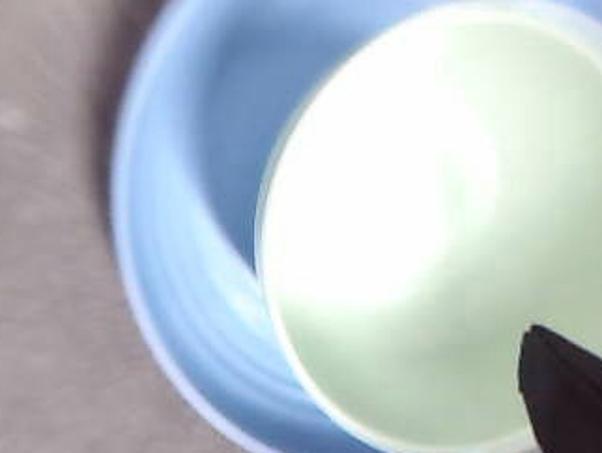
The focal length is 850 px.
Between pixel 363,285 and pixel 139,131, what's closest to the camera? pixel 139,131
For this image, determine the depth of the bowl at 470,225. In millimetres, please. roughly 313mm
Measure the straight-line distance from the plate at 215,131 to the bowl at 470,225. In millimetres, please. roughly 101mm
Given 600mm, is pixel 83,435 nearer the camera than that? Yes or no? yes
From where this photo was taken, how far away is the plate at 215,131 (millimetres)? roughly 274mm
